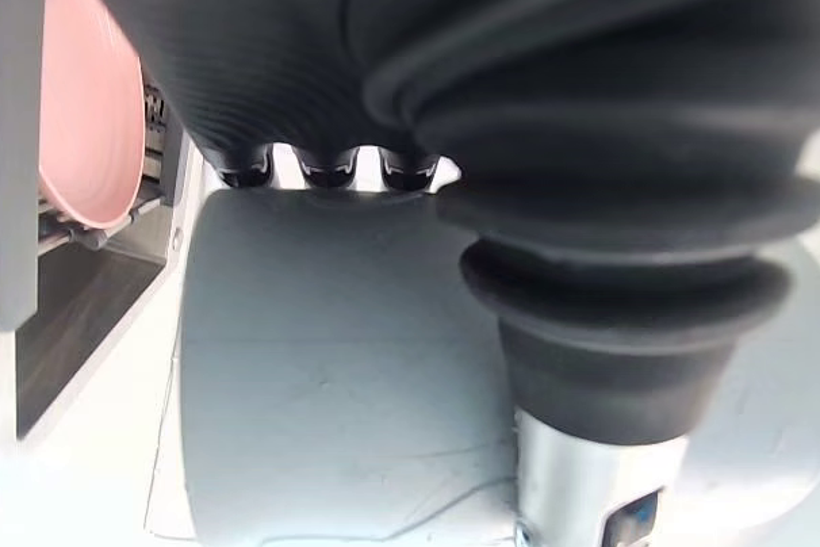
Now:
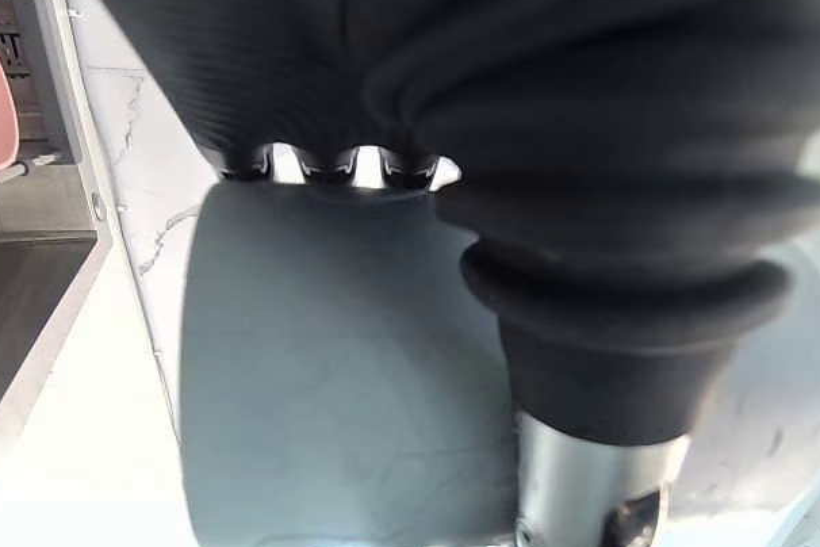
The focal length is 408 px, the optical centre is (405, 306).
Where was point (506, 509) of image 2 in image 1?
moved
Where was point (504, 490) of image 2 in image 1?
moved
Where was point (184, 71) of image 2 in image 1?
on the gripper
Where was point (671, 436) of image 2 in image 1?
on the gripper
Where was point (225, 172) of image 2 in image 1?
on the gripper
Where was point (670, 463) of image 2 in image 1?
on the gripper
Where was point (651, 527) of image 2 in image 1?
on the gripper
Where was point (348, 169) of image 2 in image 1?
on the gripper
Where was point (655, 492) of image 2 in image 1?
on the gripper
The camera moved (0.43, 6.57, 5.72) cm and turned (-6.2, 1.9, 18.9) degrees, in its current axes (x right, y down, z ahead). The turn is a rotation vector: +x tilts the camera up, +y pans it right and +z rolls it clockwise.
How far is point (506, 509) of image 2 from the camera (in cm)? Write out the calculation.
Same point in image 1: it moved, so can't triangulate
Estimated depth ≈ 8.7 cm
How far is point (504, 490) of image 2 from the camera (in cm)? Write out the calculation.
Same point in image 1: it moved, so can't triangulate
Estimated depth ≈ 8.5 cm
